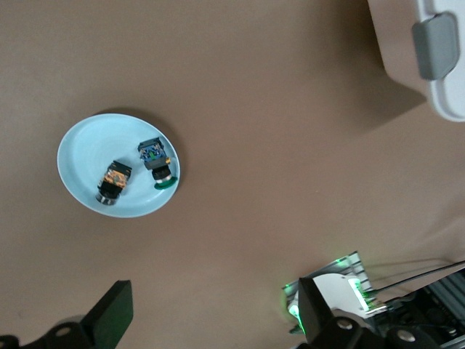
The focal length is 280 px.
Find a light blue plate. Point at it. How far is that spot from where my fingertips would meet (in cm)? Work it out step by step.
Where the fingertips would meet: pixel (217, 284), depth ≈ 16.4 cm
Light blue plate: pixel (104, 138), depth ≈ 43.9 cm
Ahead = object depth - fingertip depth = 43.9 - 16.4 = 27.5 cm
Right of the fingertips ≈ -19.4 cm
Down from the fingertips ≈ -12.3 cm
Straight-line distance = √(ahead² + right² + down²) = √(27.5² + (-19.4)² + (-12.3)²) = 35.8 cm
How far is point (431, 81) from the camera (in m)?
0.313
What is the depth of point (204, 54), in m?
0.403
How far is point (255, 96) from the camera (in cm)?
44.3
